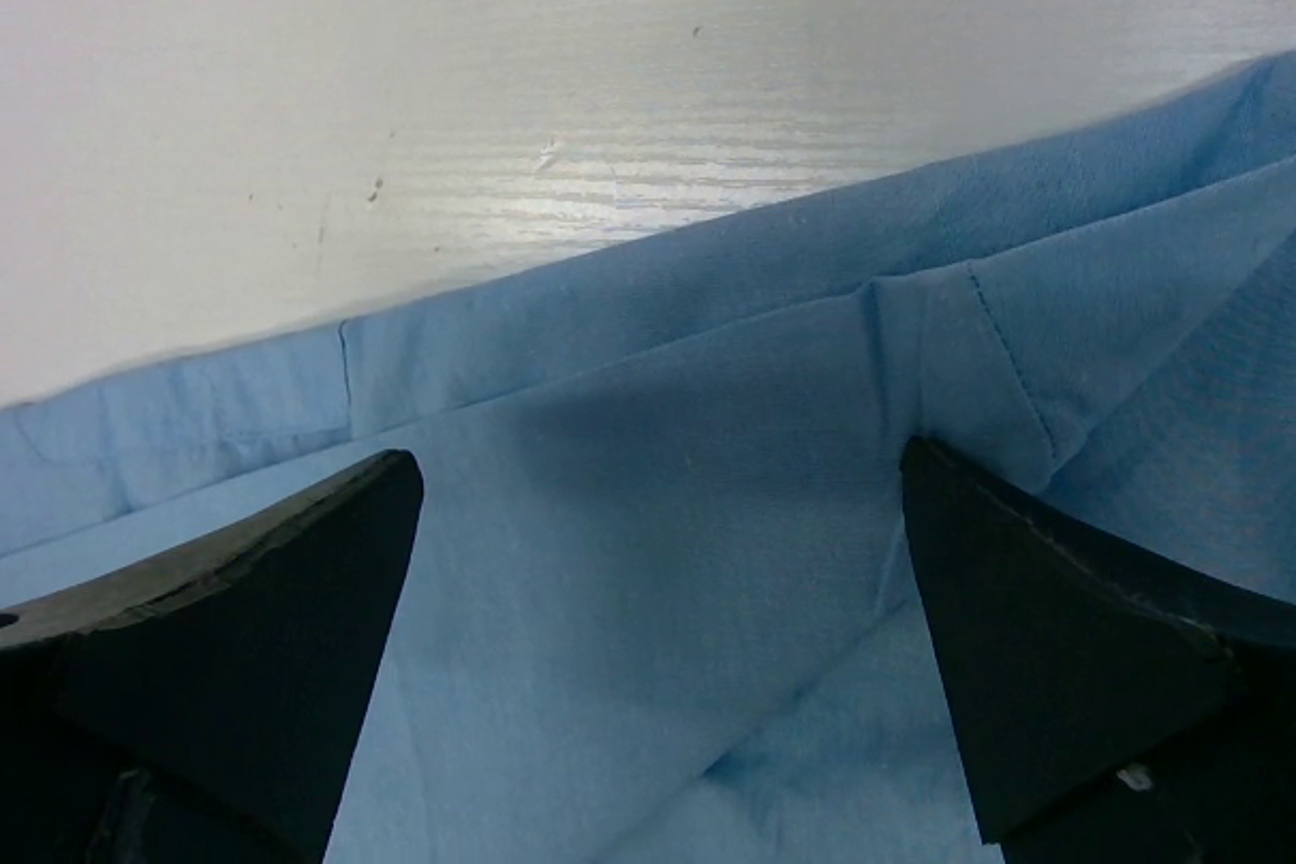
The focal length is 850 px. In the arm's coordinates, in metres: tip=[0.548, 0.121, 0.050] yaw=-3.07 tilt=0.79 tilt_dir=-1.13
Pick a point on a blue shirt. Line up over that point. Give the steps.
Blue shirt: at (708, 480)
Going straight down, the gripper lands at: (696, 440)
Gap right in the picture: about 0.002 m
Gap up in the picture: about -0.008 m
Picture right, in the arm's axes = (cos(yaw), sin(yaw)) = (cos(-3.07), sin(-3.07)) = (-0.997, -0.072)
Picture up, in the arm's axes = (-sin(yaw), cos(yaw)) = (0.072, -0.997)
Move = gap right * picture right + gap up * picture up = 0.002 * (-0.997, -0.072) + (-0.008) * (0.072, -0.997) = (-0.003, 0.008) m
Target = tip + move = (0.548, 0.121) + (-0.003, 0.008) = (0.545, 0.129) m
Length of the move = sqrt((-0.003)^2 + 0.008^2) = 0.009 m
Lined up already (within 0.02 m)? 0.009 < 0.02, so yes
